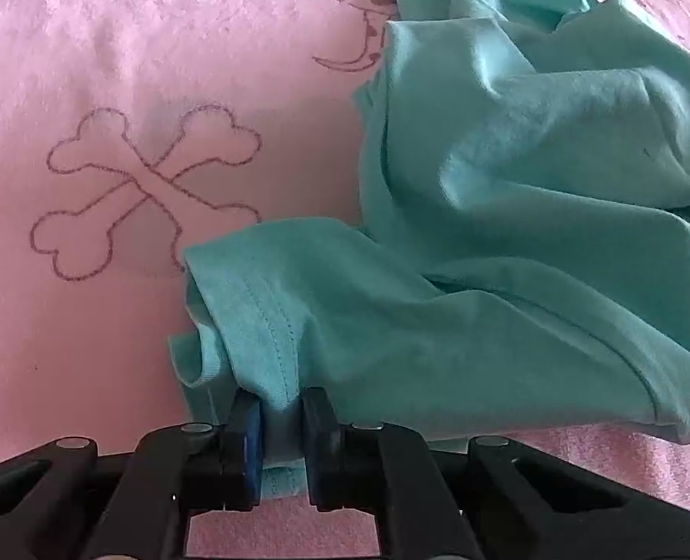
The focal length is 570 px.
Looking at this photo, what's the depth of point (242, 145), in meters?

0.197

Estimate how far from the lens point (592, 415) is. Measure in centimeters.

13.9

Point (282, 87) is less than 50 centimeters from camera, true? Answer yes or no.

yes

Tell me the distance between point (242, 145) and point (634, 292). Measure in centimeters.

14.0

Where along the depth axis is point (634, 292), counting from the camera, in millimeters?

155

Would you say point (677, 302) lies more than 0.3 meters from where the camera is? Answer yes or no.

no

